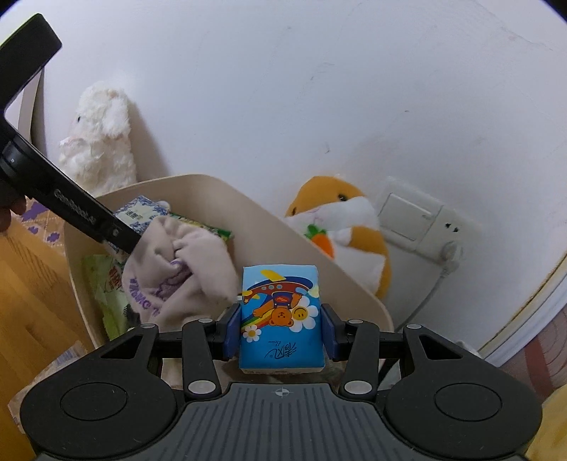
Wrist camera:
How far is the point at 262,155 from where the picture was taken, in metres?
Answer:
0.35 m.
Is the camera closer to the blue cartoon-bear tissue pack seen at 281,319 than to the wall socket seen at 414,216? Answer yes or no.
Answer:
Yes.
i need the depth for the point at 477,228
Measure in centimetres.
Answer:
31 cm.
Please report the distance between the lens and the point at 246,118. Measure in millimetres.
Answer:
325 mm.
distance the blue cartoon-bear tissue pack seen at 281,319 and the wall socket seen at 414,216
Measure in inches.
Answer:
11 in.
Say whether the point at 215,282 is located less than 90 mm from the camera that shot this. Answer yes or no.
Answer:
No.
